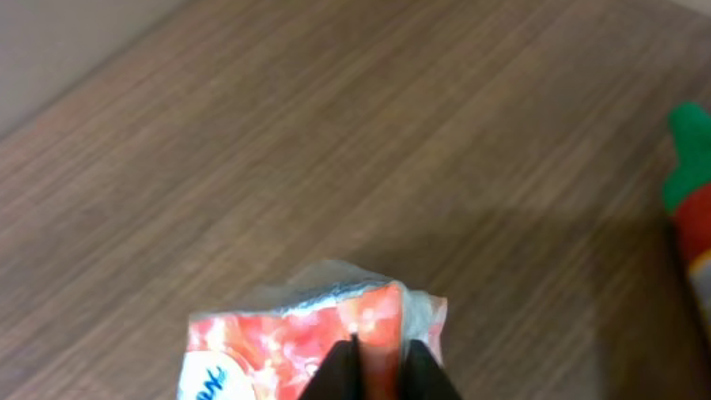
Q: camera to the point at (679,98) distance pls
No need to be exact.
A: 20 centimeters
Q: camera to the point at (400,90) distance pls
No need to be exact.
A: 23 centimeters
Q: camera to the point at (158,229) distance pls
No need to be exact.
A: 21 centimeters
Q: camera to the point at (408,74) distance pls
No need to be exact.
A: 24 centimeters
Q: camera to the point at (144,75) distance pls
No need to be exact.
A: 26 centimeters
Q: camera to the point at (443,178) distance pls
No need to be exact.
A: 20 centimeters
